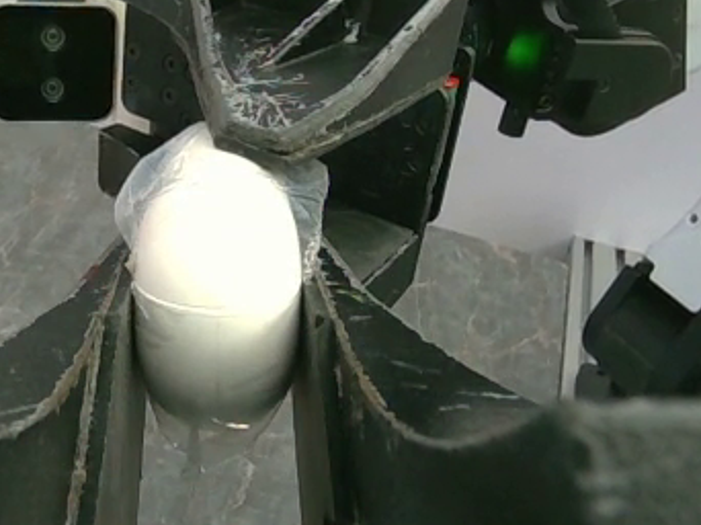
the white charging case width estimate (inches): 1
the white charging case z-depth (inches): 5
